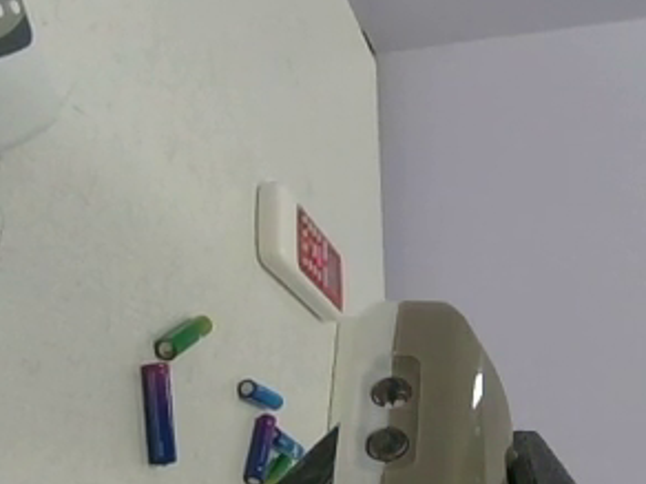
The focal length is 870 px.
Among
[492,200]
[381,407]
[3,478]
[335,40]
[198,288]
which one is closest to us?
[381,407]

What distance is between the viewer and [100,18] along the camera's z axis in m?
0.39

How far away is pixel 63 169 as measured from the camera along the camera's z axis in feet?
1.14

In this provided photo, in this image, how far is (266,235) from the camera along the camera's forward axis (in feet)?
1.74

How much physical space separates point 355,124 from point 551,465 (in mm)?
714

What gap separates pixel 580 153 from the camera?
872 mm

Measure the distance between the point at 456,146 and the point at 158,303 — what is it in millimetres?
574

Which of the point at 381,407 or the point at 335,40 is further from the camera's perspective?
the point at 335,40

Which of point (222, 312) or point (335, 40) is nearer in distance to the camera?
point (222, 312)

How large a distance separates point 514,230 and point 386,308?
30.30 inches

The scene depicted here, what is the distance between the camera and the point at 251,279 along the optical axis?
1.693ft

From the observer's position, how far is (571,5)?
2.868ft

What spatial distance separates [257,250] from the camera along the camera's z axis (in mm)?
531

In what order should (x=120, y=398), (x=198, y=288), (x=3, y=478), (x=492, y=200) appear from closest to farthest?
1. (x=3, y=478)
2. (x=120, y=398)
3. (x=198, y=288)
4. (x=492, y=200)

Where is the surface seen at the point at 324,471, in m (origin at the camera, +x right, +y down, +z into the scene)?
(0.000, 0.031, 0.117)

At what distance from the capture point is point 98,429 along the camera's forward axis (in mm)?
341

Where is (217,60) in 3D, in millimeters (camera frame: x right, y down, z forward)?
(-55, -99, 510)

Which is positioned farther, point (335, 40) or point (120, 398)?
point (335, 40)

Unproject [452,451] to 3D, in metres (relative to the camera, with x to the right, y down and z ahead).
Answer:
(0.015, 0.025, 0.100)

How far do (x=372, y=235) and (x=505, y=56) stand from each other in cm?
26.4

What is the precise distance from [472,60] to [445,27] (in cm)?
5.0

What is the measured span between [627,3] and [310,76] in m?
0.37

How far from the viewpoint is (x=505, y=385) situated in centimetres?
81.3
